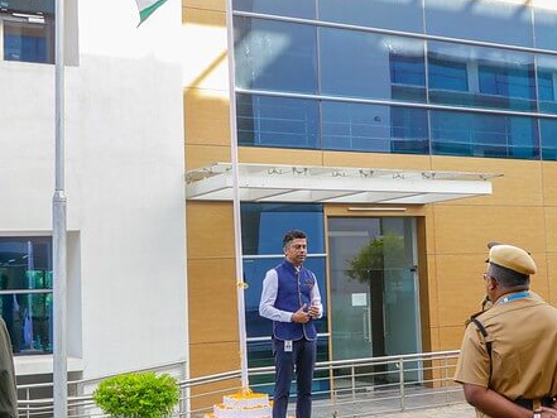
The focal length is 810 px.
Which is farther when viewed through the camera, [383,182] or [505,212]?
[505,212]

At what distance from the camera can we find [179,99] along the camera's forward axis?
1353 cm

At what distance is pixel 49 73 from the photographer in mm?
12804

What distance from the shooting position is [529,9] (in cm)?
1705

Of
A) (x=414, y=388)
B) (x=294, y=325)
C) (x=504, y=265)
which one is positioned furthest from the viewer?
(x=414, y=388)

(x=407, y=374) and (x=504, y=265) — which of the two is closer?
(x=504, y=265)

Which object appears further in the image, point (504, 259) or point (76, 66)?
point (76, 66)

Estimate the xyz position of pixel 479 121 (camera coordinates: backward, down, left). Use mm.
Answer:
(-16315, -1766, -4068)

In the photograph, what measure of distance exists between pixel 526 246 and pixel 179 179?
7504 mm

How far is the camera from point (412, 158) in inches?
612

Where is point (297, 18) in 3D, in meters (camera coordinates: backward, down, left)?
(-14.73, -3.49, -0.35)

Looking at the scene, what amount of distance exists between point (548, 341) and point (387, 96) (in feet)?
39.6

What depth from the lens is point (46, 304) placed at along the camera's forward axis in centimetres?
1312

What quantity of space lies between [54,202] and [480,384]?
279 inches

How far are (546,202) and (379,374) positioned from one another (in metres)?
5.44

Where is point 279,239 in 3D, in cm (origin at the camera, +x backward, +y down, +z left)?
(-1422, 53, -2)

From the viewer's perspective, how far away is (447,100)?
16079 millimetres

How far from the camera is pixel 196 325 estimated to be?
1342 centimetres

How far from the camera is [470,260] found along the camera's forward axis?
1590 centimetres

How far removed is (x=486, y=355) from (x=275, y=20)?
11550 mm

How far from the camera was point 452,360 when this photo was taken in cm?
1543

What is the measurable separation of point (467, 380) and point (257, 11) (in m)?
11.5

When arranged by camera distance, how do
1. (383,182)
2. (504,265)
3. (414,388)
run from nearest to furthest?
(504,265) < (383,182) < (414,388)
